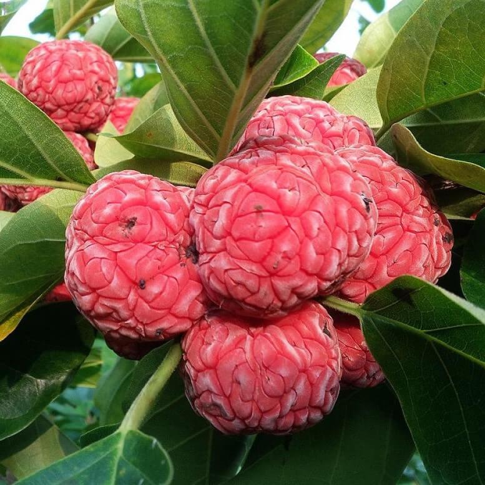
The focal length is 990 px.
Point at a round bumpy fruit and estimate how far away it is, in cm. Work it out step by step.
Location: (280, 225)
Opposite edges: (201, 279), (356, 174)
Size in the image = sqrt((356 - 201)^2 + (279 - 174)^2) = 187 px
Actual size ≈ 6.1 cm
Depth = focal length * actual size / size in the image = 990 * 6.1 / 187 = 32.3 cm
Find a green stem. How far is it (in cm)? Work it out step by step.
Location: (151, 390)
Opposite edges: (125, 430), (180, 344)
Size in the image = sqrt((180 - 125)^2 + (430 - 344)^2) = 102 px
Actual size ≈ 3.5 cm
Depth = focal length * actual size / size in the image = 990 * 3.5 / 102 = 34.0 cm
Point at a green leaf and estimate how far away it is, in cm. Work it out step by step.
Location: (337, 447)
Opposite edges: (230, 482), (406, 427)
Size in the image = sqrt((406 - 230)^2 + (482 - 427)^2) = 184 px
Actual size ≈ 7.7 cm
Depth = focal length * actual size / size in the image = 990 * 7.7 / 184 = 41.4 cm
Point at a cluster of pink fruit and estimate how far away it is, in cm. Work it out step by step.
Location: (248, 254)
Opposite edges: (73, 213), (435, 279)
Size in the image = sqrt((435 - 73)^2 + (279 - 213)^2) = 368 px
Actual size ≈ 12.6 cm
Depth = focal length * actual size / size in the image = 990 * 12.6 / 368 = 33.9 cm
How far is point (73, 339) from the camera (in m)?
0.469
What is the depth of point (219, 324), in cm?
34.1
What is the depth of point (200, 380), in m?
0.340
